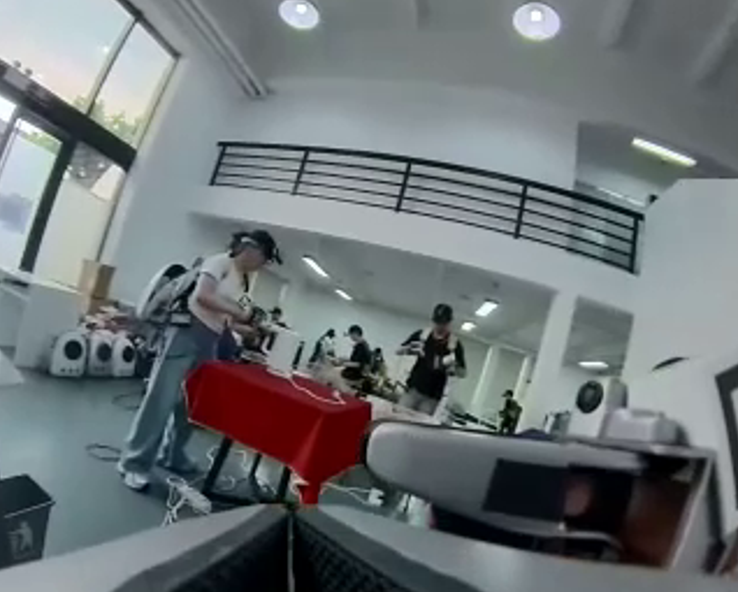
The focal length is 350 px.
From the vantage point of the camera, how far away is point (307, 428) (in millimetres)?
1378

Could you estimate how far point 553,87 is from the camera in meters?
4.752

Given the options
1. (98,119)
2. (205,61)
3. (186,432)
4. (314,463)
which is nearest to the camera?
(314,463)

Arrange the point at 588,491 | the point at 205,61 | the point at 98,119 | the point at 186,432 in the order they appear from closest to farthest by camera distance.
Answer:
the point at 588,491
the point at 186,432
the point at 98,119
the point at 205,61

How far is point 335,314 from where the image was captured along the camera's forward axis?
7.598m

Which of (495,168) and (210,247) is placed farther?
(210,247)

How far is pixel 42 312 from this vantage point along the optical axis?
217.5cm

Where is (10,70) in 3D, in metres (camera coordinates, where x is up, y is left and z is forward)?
(2.456, 3.390, 2.078)

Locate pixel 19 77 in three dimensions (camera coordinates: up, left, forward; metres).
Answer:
(2.423, 3.375, 2.201)

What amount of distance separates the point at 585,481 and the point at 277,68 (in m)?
6.899

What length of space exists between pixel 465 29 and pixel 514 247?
3.563 metres

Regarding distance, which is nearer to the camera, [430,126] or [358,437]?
[358,437]

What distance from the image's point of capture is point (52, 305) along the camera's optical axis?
226.5 cm

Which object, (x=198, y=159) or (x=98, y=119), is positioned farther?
(x=198, y=159)

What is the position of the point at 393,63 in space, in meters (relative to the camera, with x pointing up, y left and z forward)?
(3.590, -0.501, 5.075)

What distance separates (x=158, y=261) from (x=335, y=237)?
2590 millimetres

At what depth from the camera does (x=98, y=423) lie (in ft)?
5.900

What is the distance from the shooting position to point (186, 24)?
12.854ft

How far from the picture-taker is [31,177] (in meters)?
2.694

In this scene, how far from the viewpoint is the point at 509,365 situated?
268.11 inches

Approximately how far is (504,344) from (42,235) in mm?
7625

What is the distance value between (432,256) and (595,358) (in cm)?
326.7

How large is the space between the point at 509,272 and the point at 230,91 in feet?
16.963
